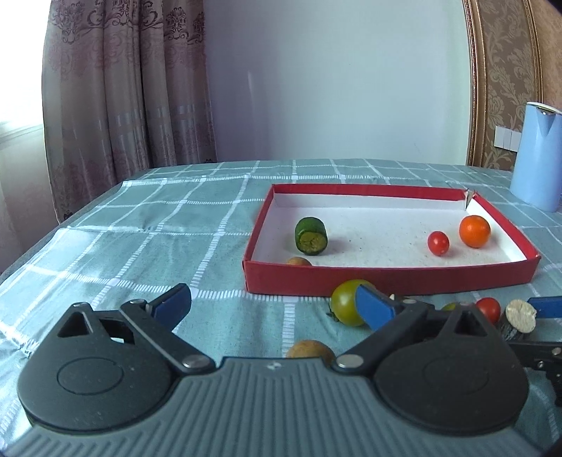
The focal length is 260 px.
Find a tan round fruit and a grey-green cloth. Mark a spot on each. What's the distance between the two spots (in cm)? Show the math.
Tan round fruit: pixel (295, 261), depth ≈ 21.5 cm
Grey-green cloth: pixel (172, 226), depth ≈ 33.9 cm
Gap in the image plane ≈ 15.8 cm
Depth gap = 33.9 - 21.5 = 12.4 cm
Total distance = √(gap in the image plane² + depth gap²) = √(15.8² + 12.4²) = 20.1 cm
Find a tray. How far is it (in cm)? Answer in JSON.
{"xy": [379, 227], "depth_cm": 30.9}
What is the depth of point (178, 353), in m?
0.063
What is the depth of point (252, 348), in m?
0.168
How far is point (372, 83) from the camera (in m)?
0.959
